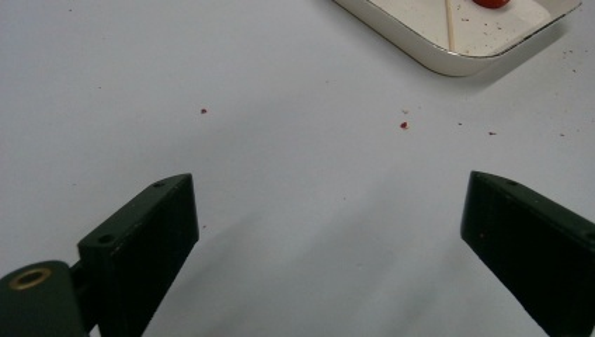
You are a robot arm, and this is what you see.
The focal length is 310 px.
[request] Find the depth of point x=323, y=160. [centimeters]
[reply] Roughly 14.1 cm.
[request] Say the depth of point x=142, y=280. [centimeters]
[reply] Roughly 6.6 cm.
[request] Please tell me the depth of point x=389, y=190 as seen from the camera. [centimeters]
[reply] Roughly 13.4 cm.
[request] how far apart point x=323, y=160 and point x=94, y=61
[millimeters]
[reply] Roughly 138 mm.
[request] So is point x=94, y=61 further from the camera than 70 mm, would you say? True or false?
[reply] True.
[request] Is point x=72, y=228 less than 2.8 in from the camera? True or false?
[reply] False.
